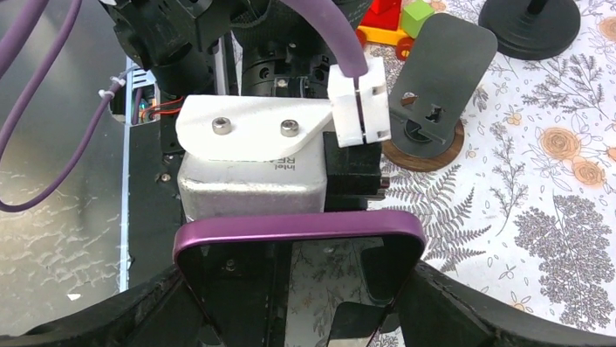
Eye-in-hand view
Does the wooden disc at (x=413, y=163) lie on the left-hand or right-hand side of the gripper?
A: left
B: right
B
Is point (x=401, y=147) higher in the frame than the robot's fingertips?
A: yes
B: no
A
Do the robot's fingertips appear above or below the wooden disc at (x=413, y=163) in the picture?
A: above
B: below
B
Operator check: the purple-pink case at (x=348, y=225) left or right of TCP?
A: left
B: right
B
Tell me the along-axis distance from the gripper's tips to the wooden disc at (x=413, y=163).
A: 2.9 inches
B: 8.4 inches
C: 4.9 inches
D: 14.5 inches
B
